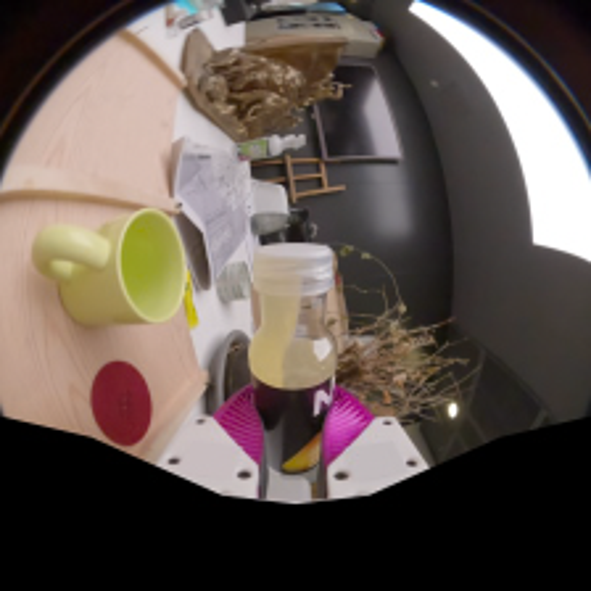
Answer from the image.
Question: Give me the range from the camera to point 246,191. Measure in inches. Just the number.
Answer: 27.9

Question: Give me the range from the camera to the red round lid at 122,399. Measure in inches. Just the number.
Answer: 6.1

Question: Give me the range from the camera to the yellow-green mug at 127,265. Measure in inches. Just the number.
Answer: 6.2

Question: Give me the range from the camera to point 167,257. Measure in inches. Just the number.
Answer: 6.3

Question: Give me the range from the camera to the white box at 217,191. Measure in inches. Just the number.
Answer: 18.5

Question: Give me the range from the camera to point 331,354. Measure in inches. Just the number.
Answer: 4.1

